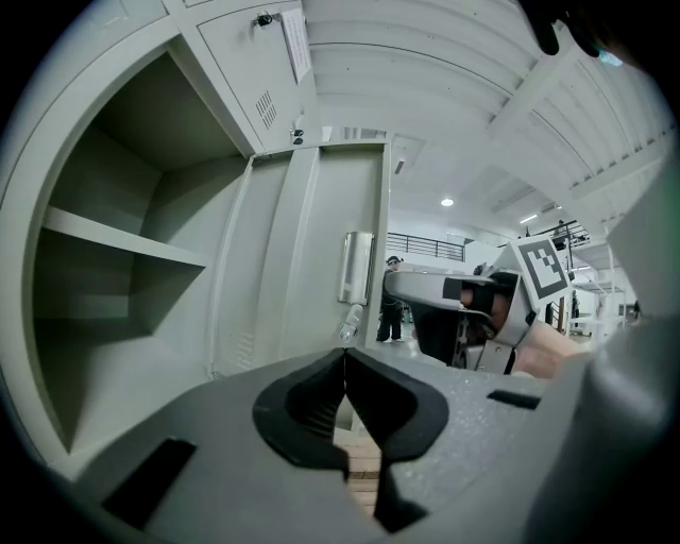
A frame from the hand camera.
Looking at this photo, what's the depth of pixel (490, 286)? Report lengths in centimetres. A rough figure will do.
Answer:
That's 11 centimetres.
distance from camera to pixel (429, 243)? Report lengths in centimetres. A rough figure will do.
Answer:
Roughly 619 centimetres.
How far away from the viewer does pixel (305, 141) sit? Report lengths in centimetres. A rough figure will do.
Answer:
The depth is 47 centimetres.
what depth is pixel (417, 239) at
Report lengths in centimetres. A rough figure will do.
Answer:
That's 625 centimetres.
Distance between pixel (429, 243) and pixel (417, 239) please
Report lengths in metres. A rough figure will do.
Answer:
Close to 0.59 metres.
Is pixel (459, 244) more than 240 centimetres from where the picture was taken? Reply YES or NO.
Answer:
YES
